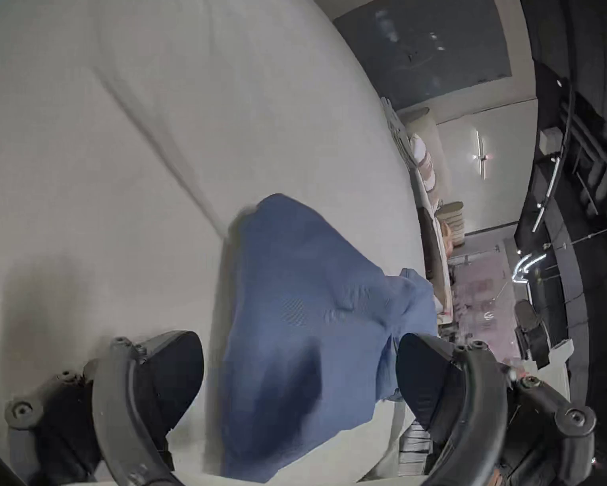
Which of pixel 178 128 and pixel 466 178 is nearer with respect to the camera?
pixel 178 128

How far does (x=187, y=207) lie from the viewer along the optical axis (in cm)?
11.0

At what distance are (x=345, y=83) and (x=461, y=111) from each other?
10.050ft

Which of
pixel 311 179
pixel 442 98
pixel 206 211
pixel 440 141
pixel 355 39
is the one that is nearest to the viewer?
pixel 206 211

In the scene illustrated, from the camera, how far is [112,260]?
7.4 cm

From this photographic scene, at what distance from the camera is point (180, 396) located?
0.224 feet

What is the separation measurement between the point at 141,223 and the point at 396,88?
3130 millimetres

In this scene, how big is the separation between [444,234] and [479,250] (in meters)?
2.526

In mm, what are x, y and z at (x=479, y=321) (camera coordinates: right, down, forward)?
(5944, 2728, 5839)

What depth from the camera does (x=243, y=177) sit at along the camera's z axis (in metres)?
0.147

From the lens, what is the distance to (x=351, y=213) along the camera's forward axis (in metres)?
0.290

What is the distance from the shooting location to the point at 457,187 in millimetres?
3498

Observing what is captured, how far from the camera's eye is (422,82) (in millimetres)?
2057

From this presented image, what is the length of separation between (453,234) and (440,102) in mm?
3500

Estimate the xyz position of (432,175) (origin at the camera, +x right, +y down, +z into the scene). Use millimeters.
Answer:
(1863, -961, 2798)

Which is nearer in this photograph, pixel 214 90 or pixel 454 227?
pixel 214 90

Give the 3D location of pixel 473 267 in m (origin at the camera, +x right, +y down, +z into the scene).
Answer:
(5.489, 0.855, 5.933)

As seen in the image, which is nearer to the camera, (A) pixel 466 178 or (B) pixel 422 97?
(B) pixel 422 97

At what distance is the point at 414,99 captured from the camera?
2.311 metres

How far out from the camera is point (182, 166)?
0.110 metres

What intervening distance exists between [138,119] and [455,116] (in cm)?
356.4

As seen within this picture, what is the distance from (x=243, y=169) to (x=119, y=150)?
0.085 meters

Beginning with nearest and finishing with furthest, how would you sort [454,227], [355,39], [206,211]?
1. [206,211]
2. [355,39]
3. [454,227]
